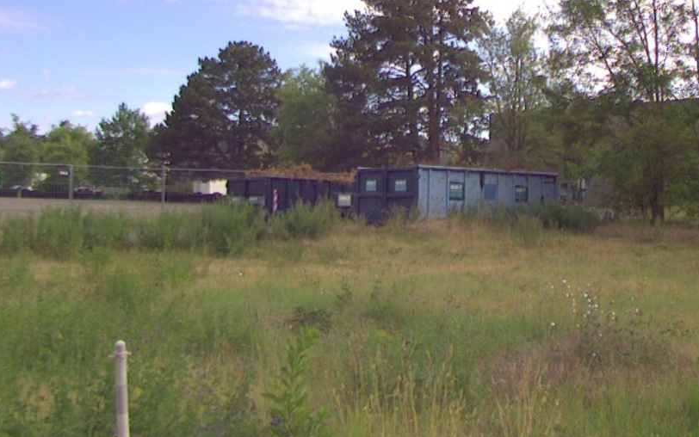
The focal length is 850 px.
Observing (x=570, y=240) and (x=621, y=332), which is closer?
(x=621, y=332)

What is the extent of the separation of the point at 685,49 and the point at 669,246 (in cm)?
577

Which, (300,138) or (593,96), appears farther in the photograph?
(300,138)

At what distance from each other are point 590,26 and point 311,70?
54.4 meters

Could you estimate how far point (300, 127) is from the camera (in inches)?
3080

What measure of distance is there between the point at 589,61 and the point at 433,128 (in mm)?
32491

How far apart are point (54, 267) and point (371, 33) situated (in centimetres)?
5211

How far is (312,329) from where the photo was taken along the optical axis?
8.83 metres

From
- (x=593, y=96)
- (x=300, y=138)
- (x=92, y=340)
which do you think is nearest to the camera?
(x=92, y=340)

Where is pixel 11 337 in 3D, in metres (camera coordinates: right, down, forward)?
(-2.32, 0.79, 5.93)

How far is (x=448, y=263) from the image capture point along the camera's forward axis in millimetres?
15453

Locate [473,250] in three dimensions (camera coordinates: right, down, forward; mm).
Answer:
(2598, 647, 17781)

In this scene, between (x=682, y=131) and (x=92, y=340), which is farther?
(x=682, y=131)

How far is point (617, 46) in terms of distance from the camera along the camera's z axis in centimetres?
2701

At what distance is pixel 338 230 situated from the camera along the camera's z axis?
19.0m

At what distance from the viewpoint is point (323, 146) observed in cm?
6243

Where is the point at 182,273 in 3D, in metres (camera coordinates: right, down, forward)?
(-2.23, 0.70, 11.52)

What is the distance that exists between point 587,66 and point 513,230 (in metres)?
8.03

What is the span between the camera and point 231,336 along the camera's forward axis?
720cm

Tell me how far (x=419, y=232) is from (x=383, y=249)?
91.3 inches

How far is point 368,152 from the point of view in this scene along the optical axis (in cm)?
6853

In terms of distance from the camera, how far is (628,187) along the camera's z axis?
1011 inches

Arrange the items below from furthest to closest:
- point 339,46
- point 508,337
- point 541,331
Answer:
point 339,46
point 508,337
point 541,331
